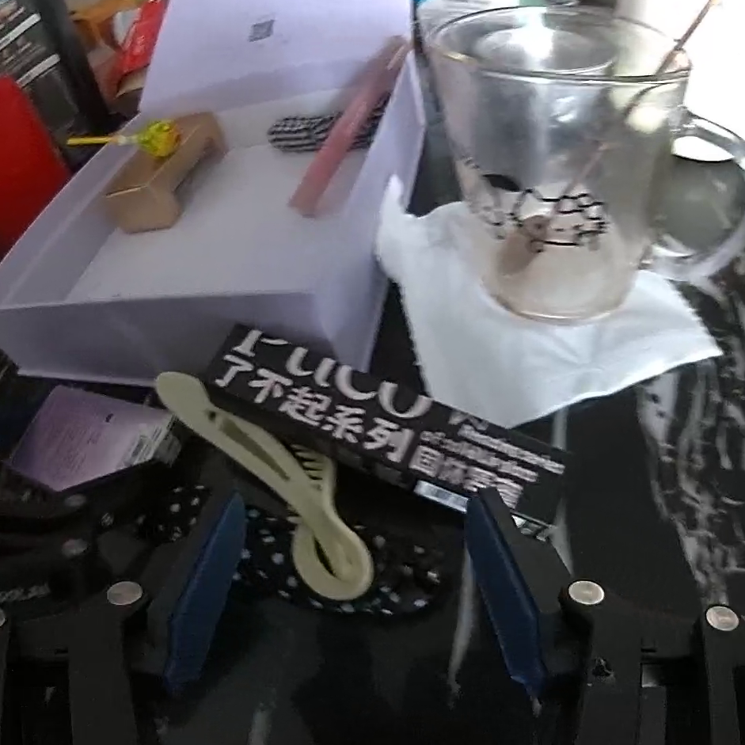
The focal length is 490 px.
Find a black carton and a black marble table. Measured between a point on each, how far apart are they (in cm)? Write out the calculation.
Black carton: at (389, 429), depth ~ 14.0 cm
Black marble table: at (721, 539), depth ~ 11.9 cm
Gap in the image plane ~ 11.7 cm
Depth gap = 14.0 - 11.9 = 2.1 cm
Straight-line distance = sqrt(gap in the image plane**2 + depth gap**2) = sqrt(11.7**2 + 2.1**2) = 11.9 cm
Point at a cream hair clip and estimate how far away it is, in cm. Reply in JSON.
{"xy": [271, 452], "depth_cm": 15.6}
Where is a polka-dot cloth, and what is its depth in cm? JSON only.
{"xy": [405, 583], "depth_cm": 13.4}
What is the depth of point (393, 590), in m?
0.133
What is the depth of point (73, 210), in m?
0.279
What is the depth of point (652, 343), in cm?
16.7
